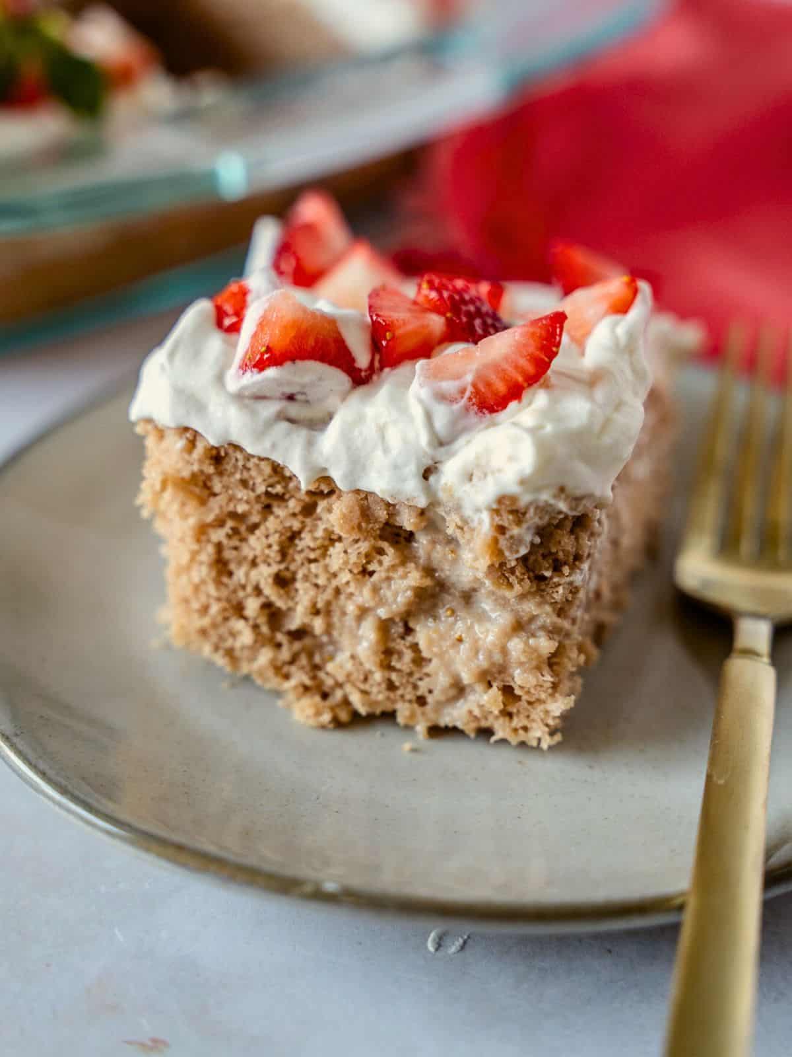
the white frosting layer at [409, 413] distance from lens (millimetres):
249
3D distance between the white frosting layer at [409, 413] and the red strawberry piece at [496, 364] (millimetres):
14
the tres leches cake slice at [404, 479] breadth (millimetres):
61
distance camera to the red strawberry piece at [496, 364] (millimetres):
248
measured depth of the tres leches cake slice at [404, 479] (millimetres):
248
